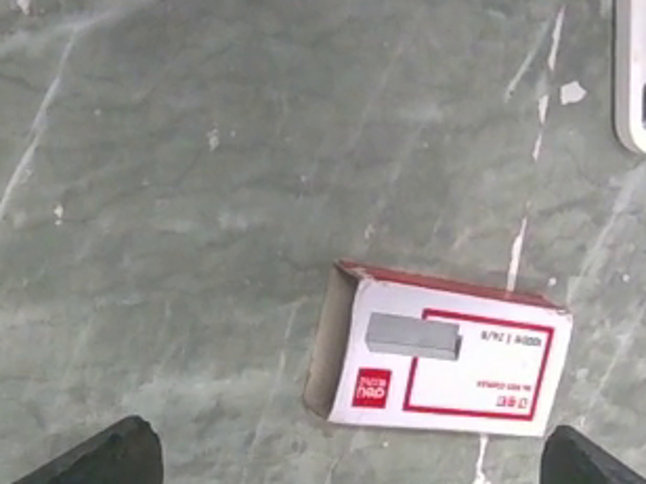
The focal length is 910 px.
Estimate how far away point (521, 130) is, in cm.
24.9
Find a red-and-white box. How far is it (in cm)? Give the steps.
Location: (439, 350)
Edge pixels: (317, 337), (556, 381)
Size in the image = √((556 − 317)² + (381 − 337)²) = 243 px
True size ≈ 6.8 cm
Distance = focal length × true size / size in the image = 910 × 6.8 / 243 = 25.5 cm
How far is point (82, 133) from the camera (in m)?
0.19
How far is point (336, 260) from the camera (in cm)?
23.0
